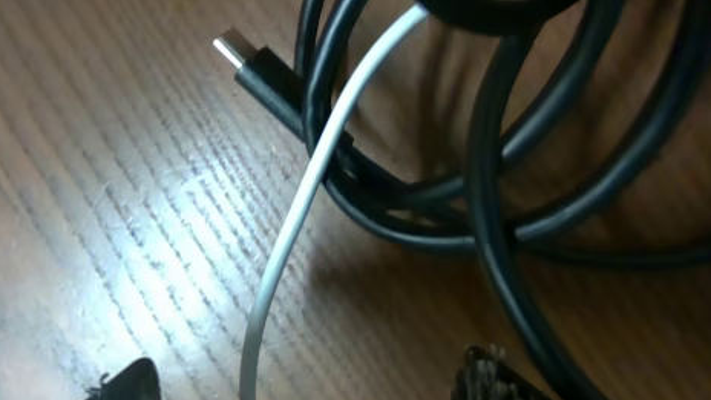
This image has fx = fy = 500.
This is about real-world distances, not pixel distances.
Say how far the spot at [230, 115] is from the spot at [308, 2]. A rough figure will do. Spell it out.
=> thirty-four millimetres
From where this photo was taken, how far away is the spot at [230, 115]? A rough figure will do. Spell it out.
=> one hundred twenty-eight millimetres
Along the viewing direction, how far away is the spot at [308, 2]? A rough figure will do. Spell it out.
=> one hundred fourteen millimetres
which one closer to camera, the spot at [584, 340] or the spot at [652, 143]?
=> the spot at [652, 143]
